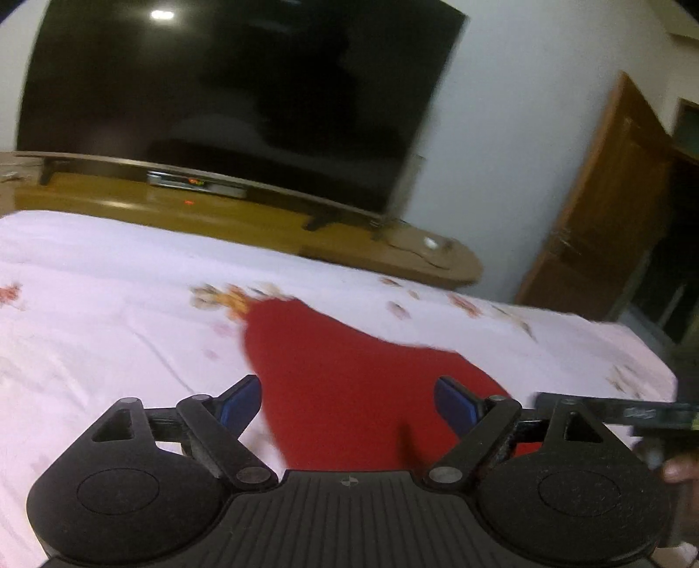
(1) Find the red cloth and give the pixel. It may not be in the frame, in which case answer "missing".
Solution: <349, 384>
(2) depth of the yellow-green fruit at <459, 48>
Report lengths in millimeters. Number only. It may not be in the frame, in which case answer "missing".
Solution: missing
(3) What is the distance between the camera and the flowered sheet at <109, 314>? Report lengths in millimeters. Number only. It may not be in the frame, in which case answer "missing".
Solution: 222
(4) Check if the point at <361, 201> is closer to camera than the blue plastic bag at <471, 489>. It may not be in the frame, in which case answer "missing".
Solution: missing
